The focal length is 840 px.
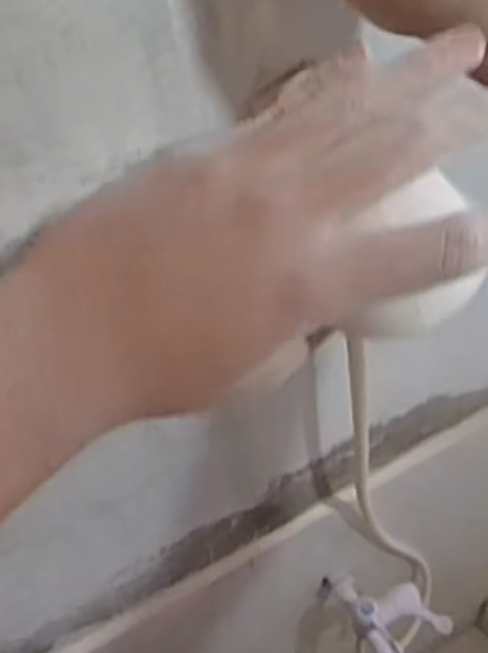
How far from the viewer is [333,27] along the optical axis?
435mm

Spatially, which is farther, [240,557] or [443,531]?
[443,531]

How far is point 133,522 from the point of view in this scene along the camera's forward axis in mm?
736

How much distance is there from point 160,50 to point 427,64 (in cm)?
16.8

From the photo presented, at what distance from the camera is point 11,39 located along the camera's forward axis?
366 mm

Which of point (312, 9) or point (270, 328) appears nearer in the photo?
point (270, 328)

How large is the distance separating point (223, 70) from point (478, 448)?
1.569 metres

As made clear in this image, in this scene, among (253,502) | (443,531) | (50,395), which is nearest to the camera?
(50,395)

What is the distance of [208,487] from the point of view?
0.752 m

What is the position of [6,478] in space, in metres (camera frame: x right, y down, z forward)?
(-0.071, 0.046, 0.249)

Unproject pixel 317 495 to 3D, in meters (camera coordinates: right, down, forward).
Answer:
(0.080, 0.185, 0.904)

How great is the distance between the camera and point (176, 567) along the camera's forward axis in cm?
85.5

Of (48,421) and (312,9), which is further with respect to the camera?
(312,9)

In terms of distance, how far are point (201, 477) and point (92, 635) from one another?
0.267 metres

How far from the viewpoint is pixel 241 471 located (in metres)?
0.758

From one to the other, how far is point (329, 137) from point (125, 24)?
167mm

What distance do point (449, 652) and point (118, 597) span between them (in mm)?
1197

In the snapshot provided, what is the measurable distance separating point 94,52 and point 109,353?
0.192 meters

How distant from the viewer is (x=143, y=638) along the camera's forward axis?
4.806ft

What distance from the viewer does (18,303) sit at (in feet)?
0.842

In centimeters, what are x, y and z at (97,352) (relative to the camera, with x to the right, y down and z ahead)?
(-4.4, 0.8, 25.3)

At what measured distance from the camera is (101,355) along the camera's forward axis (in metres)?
0.253

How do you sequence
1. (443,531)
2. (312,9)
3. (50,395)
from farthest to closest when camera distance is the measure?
(443,531) > (312,9) > (50,395)
